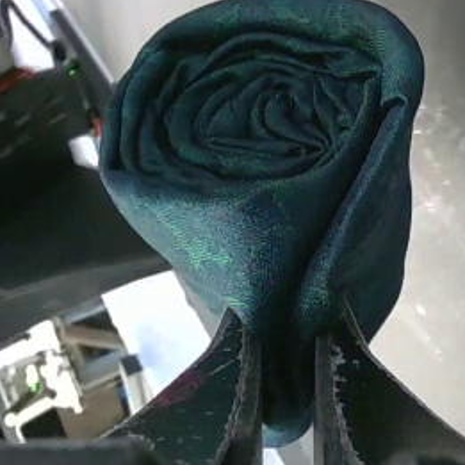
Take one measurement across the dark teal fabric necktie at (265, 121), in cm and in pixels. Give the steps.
Physical size: about 7.6 cm
Edge pixels: (196, 11), (387, 314)
Size in the image = sqrt((387 - 196)^2 + (314 - 11)^2) = 358 px
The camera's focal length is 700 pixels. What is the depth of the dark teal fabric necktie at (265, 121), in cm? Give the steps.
Distance = focal length * physical size / size in the image = 700 * 7.6 / 358 = 14.9 cm
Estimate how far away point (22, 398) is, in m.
3.63
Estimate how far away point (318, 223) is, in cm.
12.2
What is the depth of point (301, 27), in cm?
13.8
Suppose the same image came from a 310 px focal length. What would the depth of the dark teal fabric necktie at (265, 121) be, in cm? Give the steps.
Distance = focal length * physical size / size in the image = 310 * 7.6 / 358 = 6.6 cm
